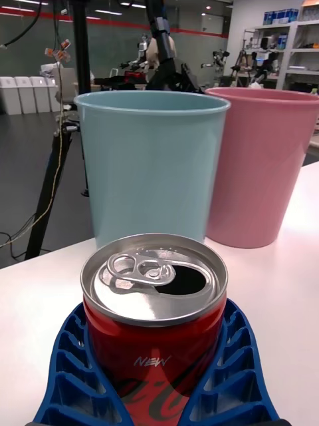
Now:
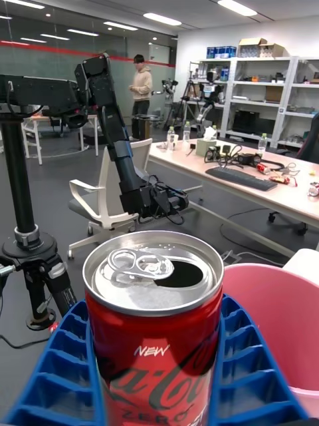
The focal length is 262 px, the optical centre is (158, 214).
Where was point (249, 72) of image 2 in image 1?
[311, 38]
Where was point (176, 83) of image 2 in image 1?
[227, 54]
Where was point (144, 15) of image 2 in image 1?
out of view
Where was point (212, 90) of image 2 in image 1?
[266, 57]
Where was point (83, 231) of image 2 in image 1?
hidden
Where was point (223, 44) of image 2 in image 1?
[283, 8]
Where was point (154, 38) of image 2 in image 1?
[208, 7]
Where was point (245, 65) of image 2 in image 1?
[307, 30]
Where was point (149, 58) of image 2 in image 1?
[202, 29]
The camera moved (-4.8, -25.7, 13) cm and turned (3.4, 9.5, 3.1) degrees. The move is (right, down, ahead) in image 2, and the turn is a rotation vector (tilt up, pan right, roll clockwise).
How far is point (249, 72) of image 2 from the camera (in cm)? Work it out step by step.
Match in image 1: (311, 38)
Lens distortion: small
Without the rotation = (311, 38) rotated by (-3.4, -9.5, -3.1) degrees = (245, 65)
Disparity in y = 65 - 72 = -7 px, too small to triangulate
Estimated depth ≈ 646.2 cm
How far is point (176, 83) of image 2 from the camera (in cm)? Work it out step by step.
Match in image 1: (227, 54)
Lens distortion: small
Without the rotation = (227, 54) rotated by (-3.4, -9.5, -3.1) degrees = (173, 76)
Disparity in y = 76 - 83 = -7 px, too small to triangulate
Estimated depth ≈ 713.1 cm
